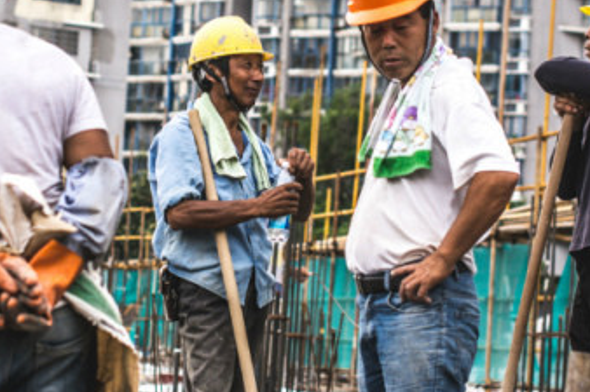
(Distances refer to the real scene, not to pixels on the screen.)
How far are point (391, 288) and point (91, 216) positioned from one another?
1326mm

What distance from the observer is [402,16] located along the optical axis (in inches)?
217

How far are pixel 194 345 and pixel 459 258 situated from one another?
173cm

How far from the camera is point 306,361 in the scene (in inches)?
916

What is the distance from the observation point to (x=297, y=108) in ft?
233

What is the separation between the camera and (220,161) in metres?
6.80

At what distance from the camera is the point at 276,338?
11299mm

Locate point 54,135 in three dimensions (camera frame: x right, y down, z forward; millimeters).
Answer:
(-620, -158, 4352)

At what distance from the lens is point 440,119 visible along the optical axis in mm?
5361

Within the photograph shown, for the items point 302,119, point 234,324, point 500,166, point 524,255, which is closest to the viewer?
point 500,166

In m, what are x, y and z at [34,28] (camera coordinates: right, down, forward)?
(-11.11, -7.13, 71.59)

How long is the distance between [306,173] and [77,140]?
2.39 meters

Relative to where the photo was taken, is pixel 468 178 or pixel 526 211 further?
pixel 526 211

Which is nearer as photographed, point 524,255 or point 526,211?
point 526,211

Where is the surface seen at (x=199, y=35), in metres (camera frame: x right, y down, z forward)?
(-0.38, -0.65, 6.83)

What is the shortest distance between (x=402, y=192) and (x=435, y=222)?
148 mm

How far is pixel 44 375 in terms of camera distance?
4.25m

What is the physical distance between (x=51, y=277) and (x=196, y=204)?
2383 mm

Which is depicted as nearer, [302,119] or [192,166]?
[192,166]

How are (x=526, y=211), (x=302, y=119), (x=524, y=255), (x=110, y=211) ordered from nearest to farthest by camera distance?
(x=110, y=211) < (x=526, y=211) < (x=524, y=255) < (x=302, y=119)

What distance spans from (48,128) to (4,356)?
59cm

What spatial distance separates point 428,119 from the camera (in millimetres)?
5379

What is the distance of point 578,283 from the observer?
20.6ft
